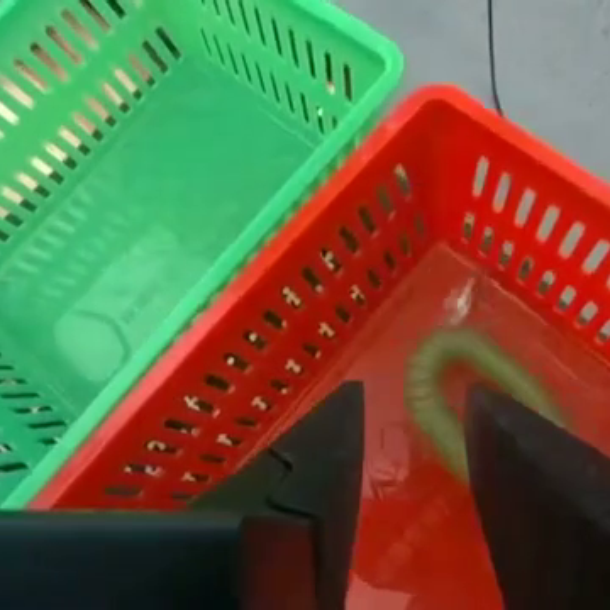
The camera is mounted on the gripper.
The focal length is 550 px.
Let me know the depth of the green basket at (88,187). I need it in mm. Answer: roughly 204 mm
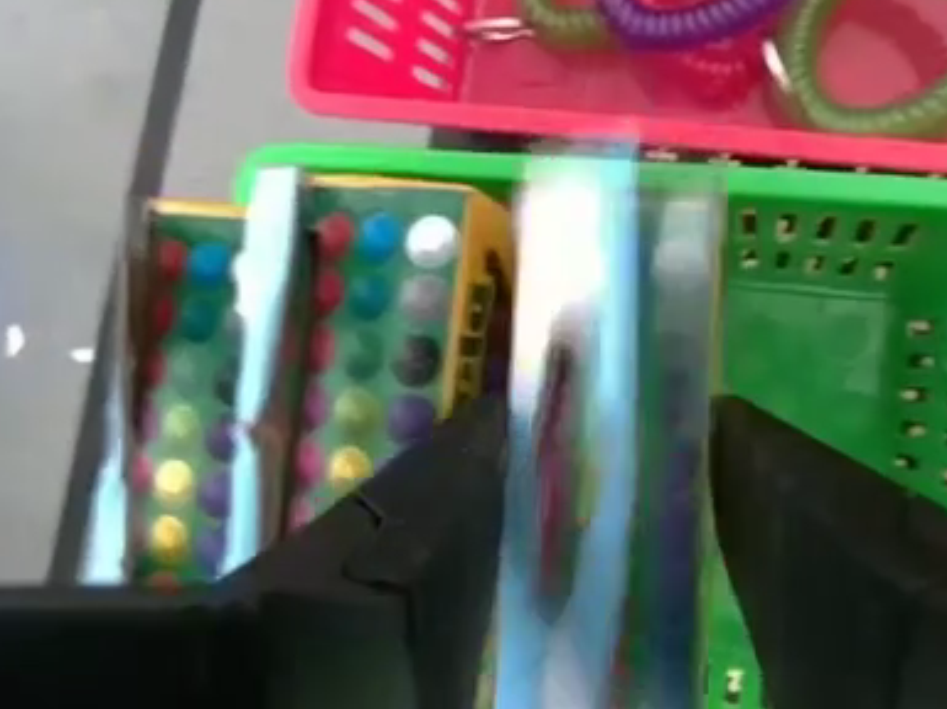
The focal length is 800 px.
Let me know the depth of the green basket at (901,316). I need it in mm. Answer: roughly 172 mm
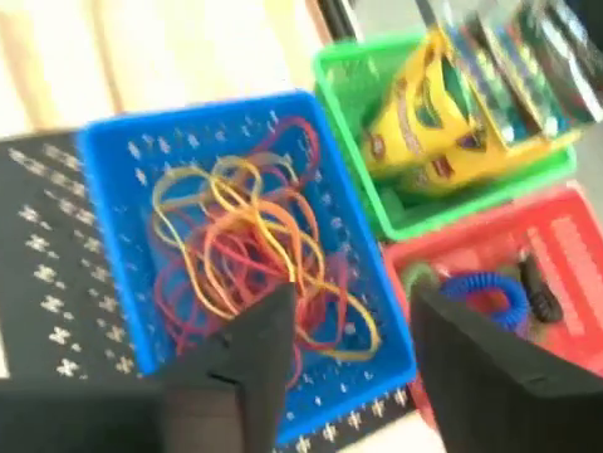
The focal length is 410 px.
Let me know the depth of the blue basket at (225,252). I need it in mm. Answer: roughly 208 mm
